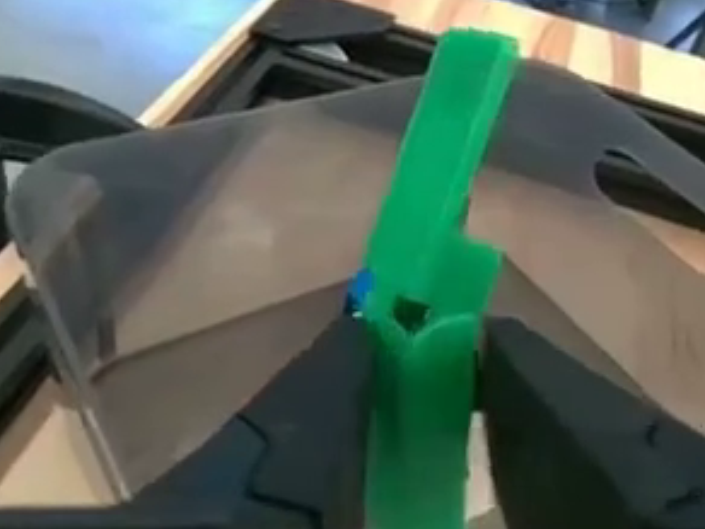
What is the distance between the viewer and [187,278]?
0.861 ft

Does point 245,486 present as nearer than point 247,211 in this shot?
Yes

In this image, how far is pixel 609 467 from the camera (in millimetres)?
67

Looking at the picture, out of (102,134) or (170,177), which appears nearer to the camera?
(170,177)

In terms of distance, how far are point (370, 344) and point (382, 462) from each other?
0.02 m

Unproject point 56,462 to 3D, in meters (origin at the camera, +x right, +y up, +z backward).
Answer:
(-0.083, -0.055, -0.223)

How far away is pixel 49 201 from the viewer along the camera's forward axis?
19.6 cm

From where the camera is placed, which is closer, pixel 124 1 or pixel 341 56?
pixel 341 56

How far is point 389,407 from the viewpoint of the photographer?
0.10m

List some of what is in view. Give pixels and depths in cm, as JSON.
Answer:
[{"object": "green stapler remover", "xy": [430, 315], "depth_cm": 10.2}]

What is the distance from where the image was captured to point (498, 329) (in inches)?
3.99

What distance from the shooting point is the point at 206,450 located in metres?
0.07

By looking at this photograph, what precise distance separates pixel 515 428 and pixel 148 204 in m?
0.16

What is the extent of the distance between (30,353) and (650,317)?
199 millimetres

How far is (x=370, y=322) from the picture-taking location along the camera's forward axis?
0.10 m

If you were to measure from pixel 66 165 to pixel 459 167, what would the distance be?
13.1 centimetres

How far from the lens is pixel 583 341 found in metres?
0.29

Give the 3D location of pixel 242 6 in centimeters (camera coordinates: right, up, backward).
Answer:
(-31.6, 74.2, -220.3)
